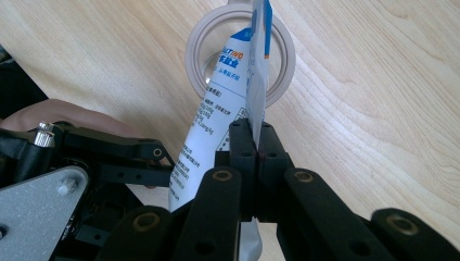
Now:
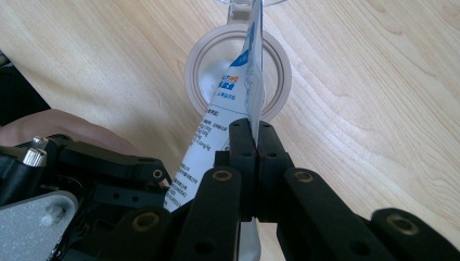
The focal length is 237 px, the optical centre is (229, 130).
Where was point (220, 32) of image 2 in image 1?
[220, 12]
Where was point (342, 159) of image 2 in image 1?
[348, 147]
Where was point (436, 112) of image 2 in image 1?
[445, 97]
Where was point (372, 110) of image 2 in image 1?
[378, 96]
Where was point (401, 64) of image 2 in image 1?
[407, 49]
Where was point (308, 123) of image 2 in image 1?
[313, 111]
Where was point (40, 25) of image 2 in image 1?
[38, 17]
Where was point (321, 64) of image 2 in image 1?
[325, 50]
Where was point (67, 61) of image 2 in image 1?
[66, 52]
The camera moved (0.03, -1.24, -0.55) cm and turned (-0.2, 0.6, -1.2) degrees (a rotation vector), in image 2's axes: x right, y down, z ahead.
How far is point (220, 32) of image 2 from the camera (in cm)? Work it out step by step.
Same point in image 1: (220, 12)
Lens distortion: small
Without the rotation = (220, 12) rotated by (0.2, -0.6, 1.2) degrees = (220, 11)
Disparity in y = 11 − 32 = -21 px
Pixels from centre = 11 − 130 = -119 px
Depth = (focal length × move down − pixels from centre × move ahead) ÷ disparity = (237 × (-1.24) − (-119) × (-0.55)) ÷ (-21) = (-293.88 − 65.45) ÷ (-21) = -359.33 ÷ (-21) = 17.1 cm
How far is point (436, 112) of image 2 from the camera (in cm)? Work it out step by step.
Same point in image 1: (445, 97)
Lens distortion: small
Without the rotation = (445, 97) rotated by (0.2, -0.6, 1.2) degrees = (441, 101)
Disparity in y = 101 − 112 = -11 px
Pixels from centre = 101 − 130 = -29 px
Depth = (focal length × move down − pixels from centre × move ahead) ÷ disparity = (237 × (-1.24) − (-29) × (-0.55)) ÷ (-11) = (-293.88 − 15.95) ÷ (-11) = -309.83 ÷ (-11) = 28.2 cm
